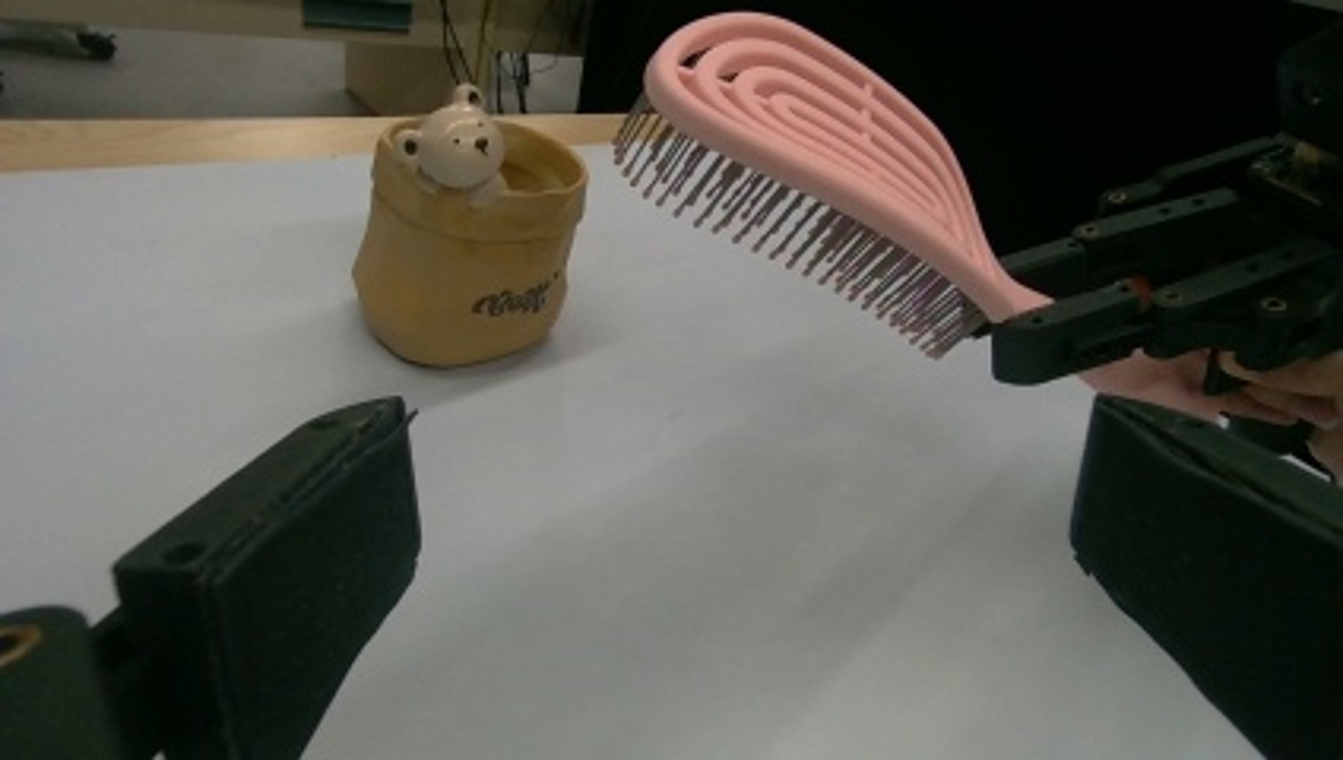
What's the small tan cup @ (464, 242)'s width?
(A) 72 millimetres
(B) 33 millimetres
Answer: A
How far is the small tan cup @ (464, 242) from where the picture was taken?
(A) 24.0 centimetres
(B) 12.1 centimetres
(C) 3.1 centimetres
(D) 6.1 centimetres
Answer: A
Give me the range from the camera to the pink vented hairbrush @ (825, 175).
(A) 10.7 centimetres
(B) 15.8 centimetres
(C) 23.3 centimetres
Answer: B
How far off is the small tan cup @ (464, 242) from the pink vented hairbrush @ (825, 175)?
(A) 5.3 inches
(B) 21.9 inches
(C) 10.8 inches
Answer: A
